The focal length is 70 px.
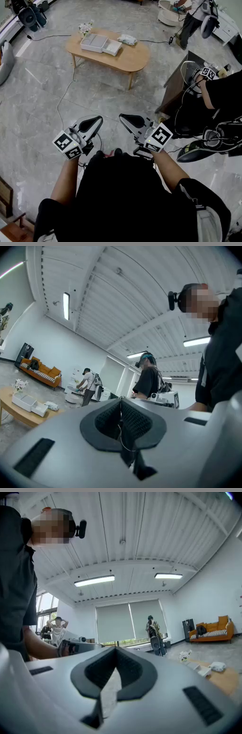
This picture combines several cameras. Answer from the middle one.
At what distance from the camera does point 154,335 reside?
6.647 feet

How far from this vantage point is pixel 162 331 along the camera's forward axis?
5.760 ft

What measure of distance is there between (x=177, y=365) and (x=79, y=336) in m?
5.272

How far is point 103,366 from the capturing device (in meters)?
3.928

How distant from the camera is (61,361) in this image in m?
2.665

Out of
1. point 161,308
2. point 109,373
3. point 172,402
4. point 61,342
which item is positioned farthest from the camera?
point 109,373

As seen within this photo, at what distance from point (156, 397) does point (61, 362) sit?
12.268 ft

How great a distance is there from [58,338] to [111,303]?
114.08 inches

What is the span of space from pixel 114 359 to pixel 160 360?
2593 millimetres

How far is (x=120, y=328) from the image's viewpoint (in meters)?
2.239

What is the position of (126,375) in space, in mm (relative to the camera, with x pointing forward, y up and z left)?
(4736, -588, -331)

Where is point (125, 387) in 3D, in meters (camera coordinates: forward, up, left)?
(4.844, -1.434, -0.311)

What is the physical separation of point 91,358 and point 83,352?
0.511 m

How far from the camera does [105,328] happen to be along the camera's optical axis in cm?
246.1

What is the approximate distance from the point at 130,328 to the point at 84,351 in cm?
249.7

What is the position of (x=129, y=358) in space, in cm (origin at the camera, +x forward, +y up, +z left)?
(436.5, 51.4, -54.2)

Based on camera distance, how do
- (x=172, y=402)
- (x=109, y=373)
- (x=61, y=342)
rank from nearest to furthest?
(x=172, y=402)
(x=61, y=342)
(x=109, y=373)

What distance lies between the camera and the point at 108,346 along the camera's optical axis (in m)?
3.681

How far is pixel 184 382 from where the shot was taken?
12.735 feet

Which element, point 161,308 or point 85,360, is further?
point 85,360

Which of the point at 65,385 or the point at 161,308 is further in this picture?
the point at 65,385

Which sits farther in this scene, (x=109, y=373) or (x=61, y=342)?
(x=109, y=373)

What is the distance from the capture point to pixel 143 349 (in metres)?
2.983
